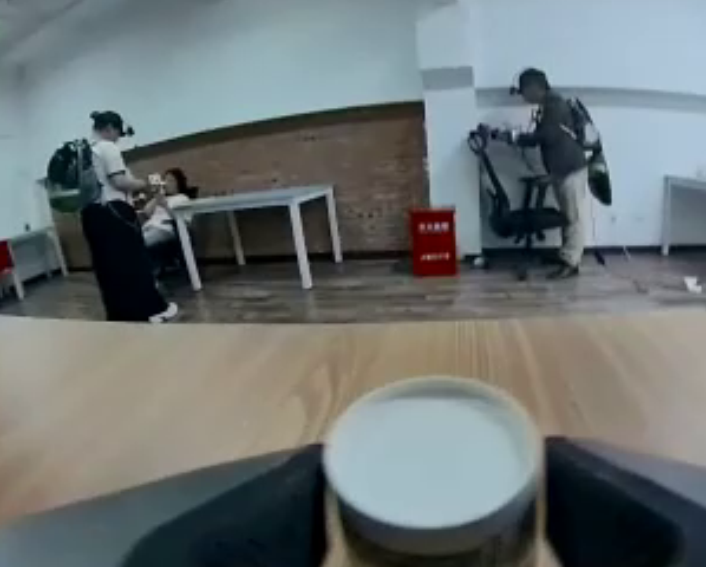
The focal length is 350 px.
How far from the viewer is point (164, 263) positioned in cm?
343.2

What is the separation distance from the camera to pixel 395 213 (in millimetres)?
3248

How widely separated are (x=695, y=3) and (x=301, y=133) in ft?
12.343

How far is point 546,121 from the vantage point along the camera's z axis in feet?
6.972

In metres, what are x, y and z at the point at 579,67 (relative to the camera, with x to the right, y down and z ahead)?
(1.739, -1.757, 2.183)

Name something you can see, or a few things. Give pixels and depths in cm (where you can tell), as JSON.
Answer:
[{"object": "cup", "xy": [438, 535]}, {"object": "table", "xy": [138, 376], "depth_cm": 35.7}]

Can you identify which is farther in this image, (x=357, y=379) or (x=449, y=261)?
(x=449, y=261)

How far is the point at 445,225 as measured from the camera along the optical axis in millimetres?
2621

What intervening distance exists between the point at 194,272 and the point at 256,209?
0.940 metres

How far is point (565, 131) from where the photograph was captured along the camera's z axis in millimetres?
2069

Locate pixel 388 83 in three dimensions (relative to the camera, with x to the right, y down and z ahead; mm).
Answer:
(249, -1701, 2782)

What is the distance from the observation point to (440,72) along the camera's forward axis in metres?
2.429

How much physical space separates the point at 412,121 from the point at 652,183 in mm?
2225

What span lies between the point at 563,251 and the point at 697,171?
1.589 m

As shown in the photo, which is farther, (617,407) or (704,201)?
(704,201)

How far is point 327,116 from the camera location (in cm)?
312.9

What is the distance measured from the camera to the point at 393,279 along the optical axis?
9.273ft

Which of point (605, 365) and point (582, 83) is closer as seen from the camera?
point (605, 365)
